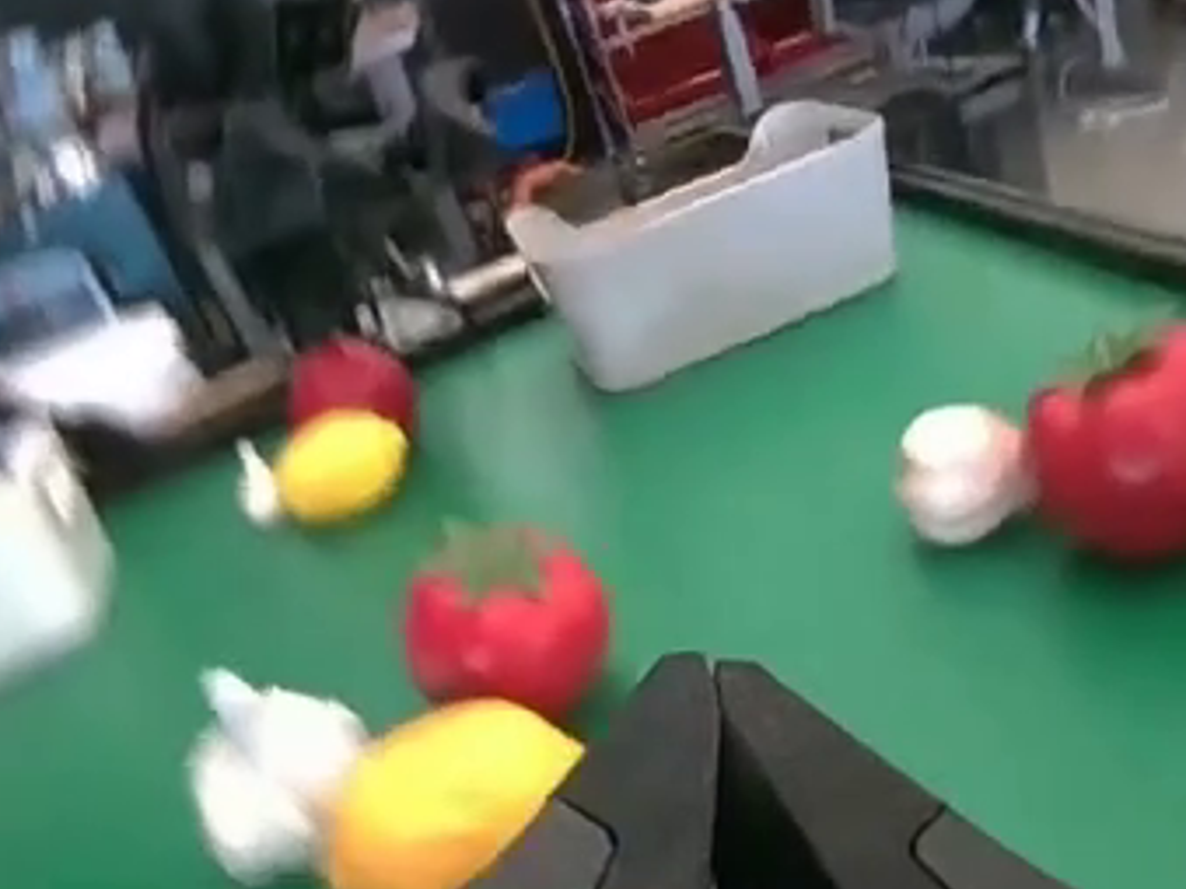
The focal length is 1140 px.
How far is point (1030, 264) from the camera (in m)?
0.568
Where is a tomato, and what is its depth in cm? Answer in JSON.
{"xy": [1149, 442], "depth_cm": 31.5}
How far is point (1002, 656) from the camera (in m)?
0.335
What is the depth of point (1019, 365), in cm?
48.1
